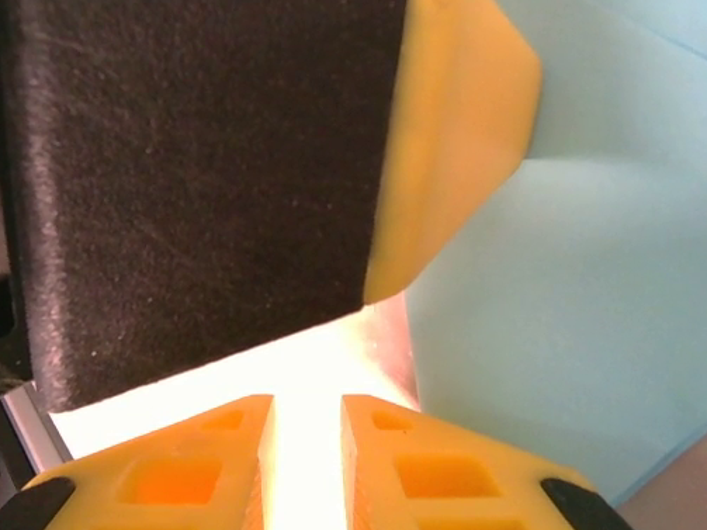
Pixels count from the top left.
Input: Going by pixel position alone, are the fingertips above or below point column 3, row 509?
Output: Above
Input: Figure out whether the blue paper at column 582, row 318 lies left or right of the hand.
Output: Right
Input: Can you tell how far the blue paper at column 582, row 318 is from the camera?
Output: Around 80 mm
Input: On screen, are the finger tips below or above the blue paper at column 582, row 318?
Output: Below
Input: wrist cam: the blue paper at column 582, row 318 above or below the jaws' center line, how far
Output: Up 23 mm
